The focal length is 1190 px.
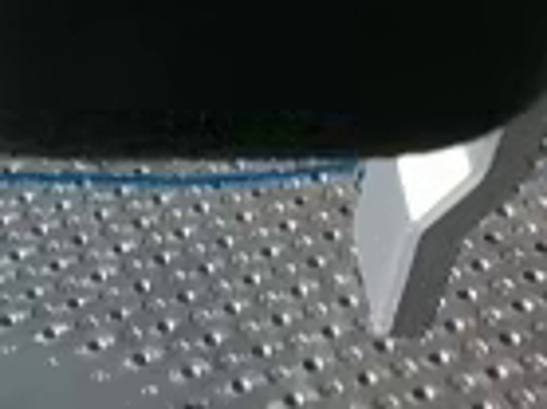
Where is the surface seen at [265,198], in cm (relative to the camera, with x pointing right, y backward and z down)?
(-0.4, -53.6, -0.3)

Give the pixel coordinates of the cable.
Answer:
[151, 182]

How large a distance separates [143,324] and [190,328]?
1.9cm

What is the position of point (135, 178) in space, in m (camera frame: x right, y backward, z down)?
(-0.061, -0.534, -0.012)

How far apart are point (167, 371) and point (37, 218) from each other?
121 millimetres

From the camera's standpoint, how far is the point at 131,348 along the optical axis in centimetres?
45.3

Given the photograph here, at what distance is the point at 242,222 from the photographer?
521 millimetres

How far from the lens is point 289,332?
1.517 ft

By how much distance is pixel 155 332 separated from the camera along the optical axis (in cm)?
46.1

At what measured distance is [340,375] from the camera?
0.441 metres

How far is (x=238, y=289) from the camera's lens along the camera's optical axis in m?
0.484

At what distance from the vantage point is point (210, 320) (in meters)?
0.467

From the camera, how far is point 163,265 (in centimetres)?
49.7

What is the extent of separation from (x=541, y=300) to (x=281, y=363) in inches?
4.05
